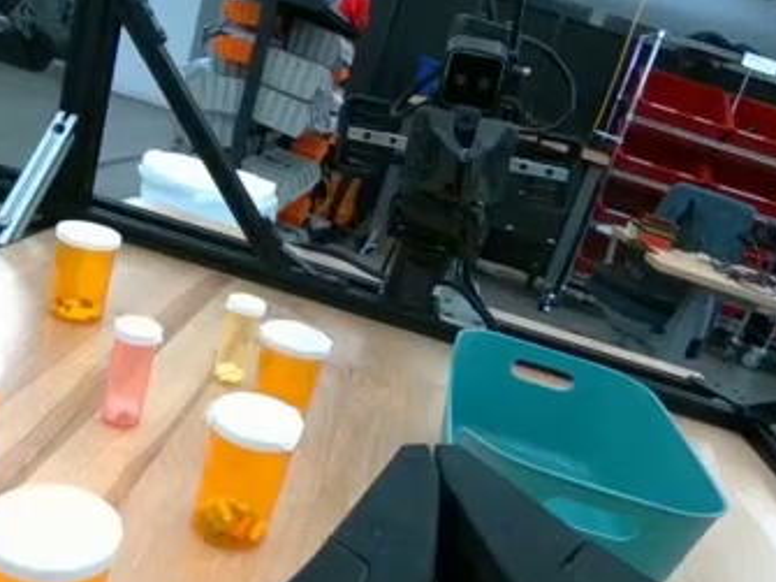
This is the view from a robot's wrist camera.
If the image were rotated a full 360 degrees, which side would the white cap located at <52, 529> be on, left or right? left
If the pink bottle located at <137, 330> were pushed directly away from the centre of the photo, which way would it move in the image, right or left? left
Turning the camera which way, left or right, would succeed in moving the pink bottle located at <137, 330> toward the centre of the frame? left
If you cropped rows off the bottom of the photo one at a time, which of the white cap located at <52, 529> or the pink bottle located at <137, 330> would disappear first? the white cap
